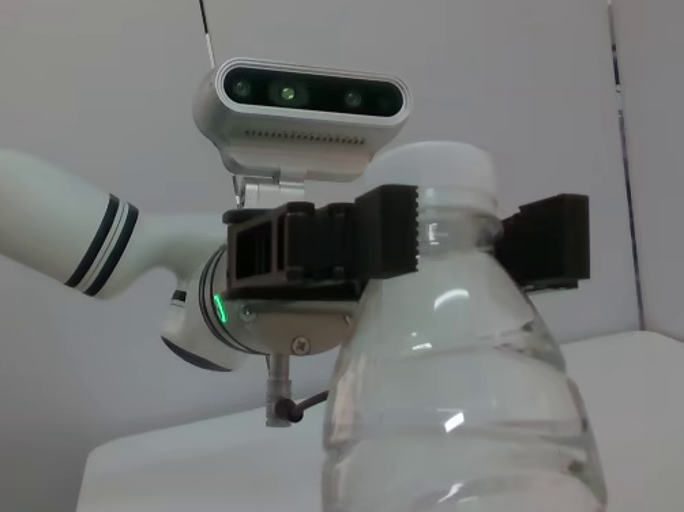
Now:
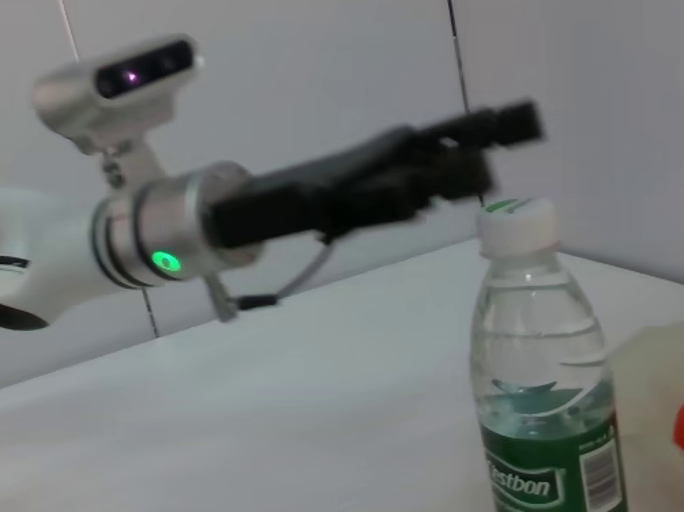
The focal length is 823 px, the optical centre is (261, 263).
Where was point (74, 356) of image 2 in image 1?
[191, 413]
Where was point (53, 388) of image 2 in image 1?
[168, 447]
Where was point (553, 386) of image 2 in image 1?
out of view
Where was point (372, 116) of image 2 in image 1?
[523, 191]
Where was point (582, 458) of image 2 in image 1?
out of view
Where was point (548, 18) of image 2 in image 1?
out of view
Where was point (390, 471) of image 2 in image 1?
out of view
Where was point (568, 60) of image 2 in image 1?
out of view
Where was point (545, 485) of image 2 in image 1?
out of view
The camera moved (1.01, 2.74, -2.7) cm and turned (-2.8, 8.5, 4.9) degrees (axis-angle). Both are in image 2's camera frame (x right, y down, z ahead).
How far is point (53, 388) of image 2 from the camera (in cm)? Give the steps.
In image 1: (168, 447)
Lens distortion: small
Without the rotation = (168, 447) rotated by (2.8, -8.5, -4.9) degrees = (58, 422)
Parallax in y = 422 − 388 = 34 px
Pixels from centre = 422 − 263 = 159 px
Depth = (focal length × move down − pixels from centre × move ahead) / parallax = (823 × 2.74 − 159 × (-2.7)) / 34 = (2255.02 − (-429.3)) / 34 = 2684.32 / 34 = 79.0 cm
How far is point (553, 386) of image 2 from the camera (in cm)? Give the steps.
In image 1: out of view, so can't triangulate
Depth ≈ 34.5 cm
